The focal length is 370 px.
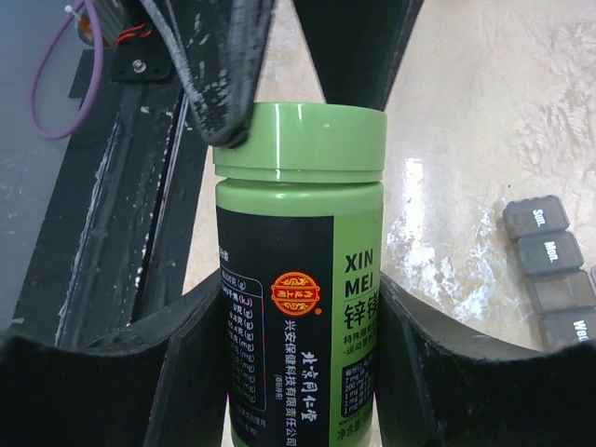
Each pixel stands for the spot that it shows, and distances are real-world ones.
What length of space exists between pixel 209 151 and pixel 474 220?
9.87 inches

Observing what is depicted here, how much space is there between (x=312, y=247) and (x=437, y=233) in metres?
0.24

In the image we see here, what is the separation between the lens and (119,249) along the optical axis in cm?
33.2

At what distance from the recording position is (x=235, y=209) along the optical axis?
0.09 m

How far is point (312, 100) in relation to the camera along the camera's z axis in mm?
359

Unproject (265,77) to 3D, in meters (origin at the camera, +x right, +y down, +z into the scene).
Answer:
(-0.041, -0.156, 0.376)

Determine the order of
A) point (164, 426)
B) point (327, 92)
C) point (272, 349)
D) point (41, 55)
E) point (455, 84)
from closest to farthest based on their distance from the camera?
point (164, 426), point (272, 349), point (327, 92), point (455, 84), point (41, 55)

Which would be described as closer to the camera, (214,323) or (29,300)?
(214,323)

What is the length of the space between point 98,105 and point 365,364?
40.4cm

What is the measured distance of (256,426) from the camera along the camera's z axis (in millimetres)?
108

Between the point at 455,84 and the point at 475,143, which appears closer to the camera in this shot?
the point at 475,143

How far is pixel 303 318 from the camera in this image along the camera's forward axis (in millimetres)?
94

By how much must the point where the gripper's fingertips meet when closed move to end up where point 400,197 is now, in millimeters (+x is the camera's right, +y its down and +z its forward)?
(83, -45, 165)

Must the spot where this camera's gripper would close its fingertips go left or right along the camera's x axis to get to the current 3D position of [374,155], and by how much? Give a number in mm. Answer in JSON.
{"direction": "right", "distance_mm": 19}

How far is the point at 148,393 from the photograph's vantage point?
6.1 centimetres

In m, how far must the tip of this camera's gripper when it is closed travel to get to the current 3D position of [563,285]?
0.21

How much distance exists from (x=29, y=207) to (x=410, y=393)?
409 mm

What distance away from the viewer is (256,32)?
7.3 centimetres

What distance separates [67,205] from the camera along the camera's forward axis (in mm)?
351

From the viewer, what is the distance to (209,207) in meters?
0.34

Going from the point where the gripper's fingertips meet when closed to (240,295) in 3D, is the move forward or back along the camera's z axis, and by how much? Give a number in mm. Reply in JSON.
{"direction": "back", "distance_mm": 51}

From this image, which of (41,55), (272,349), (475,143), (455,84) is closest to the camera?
(272,349)

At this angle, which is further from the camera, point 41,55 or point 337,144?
point 41,55

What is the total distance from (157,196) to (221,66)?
0.29 m

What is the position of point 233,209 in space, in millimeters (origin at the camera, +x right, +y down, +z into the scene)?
(-18, -5, 92)

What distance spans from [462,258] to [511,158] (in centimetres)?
10.0

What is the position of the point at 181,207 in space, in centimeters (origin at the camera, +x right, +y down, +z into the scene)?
(-11.7, -2.1, 34.4)
